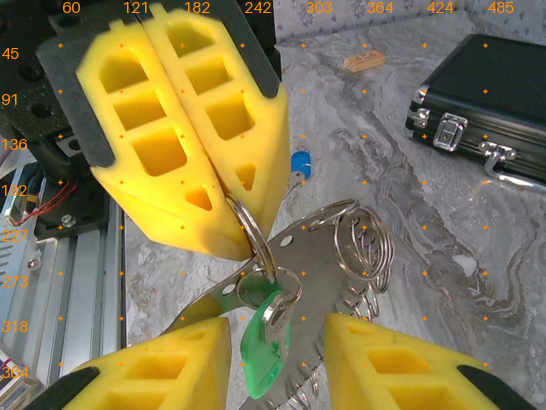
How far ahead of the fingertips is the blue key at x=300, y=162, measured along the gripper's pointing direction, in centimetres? 30.0 cm.
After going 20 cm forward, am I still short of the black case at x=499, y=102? Yes.
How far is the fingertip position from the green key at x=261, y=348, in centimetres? 1.1 cm.
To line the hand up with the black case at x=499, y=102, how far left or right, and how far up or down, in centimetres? Right: 23.1 cm, up: 2.3 cm.
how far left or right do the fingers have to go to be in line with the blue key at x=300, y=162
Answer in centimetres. Right: 3.1 cm.
